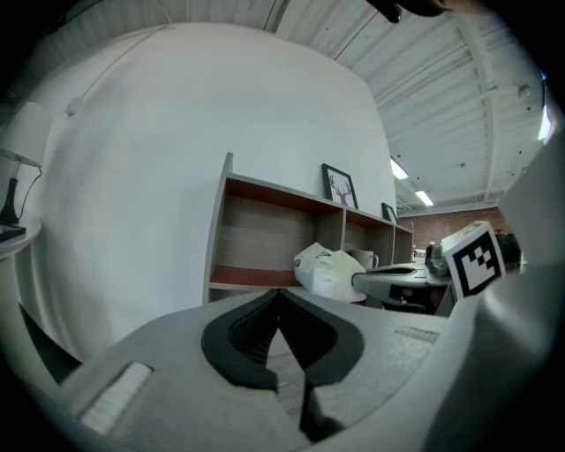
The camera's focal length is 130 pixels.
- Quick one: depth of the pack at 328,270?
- The camera is 7.2 inches from the pack at 328,270.
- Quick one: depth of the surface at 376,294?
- The camera is 5.5 inches from the surface at 376,294.
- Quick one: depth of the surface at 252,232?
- The camera is 15.1 inches from the surface at 252,232.
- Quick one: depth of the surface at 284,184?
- The camera is 16.8 inches from the surface at 284,184.
